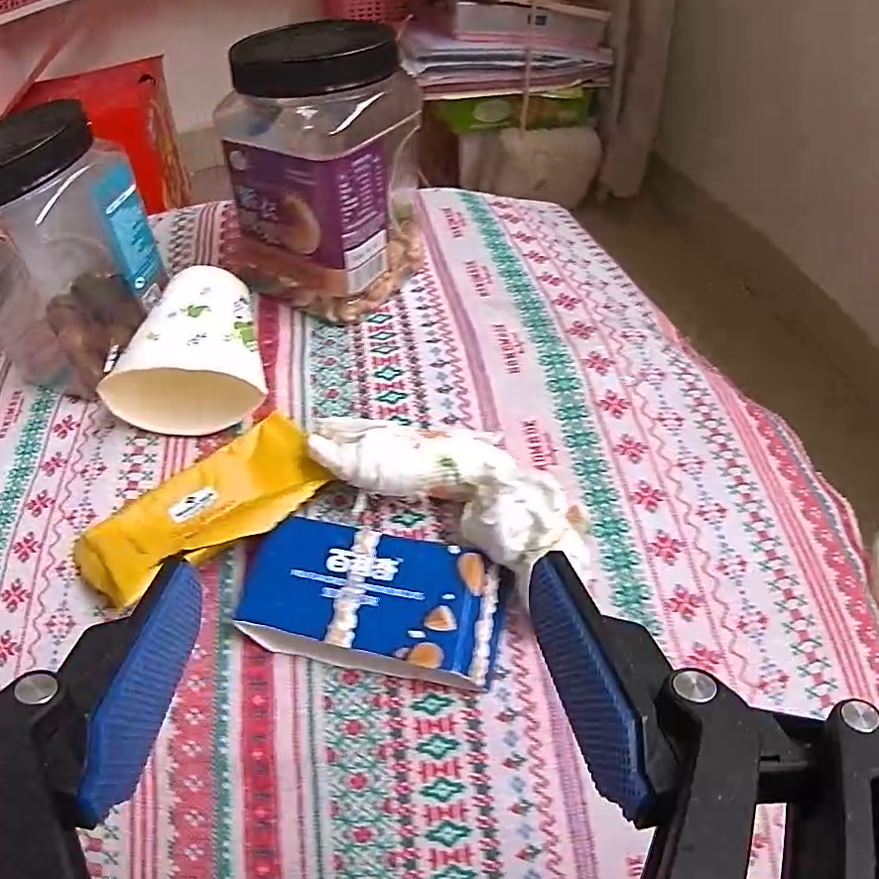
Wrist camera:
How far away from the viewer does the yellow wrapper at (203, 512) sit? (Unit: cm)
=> Roughly 27.4 cm.
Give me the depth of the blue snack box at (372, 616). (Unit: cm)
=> About 22.8 cm from the camera.
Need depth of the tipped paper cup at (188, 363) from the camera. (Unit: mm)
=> 285 mm from the camera.
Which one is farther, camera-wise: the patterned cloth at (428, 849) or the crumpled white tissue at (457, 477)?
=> The crumpled white tissue is further away.
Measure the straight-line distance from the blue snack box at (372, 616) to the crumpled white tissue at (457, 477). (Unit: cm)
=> Approximately 7.3 cm.
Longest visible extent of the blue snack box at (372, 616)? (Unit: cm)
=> Roughly 10.8 cm.
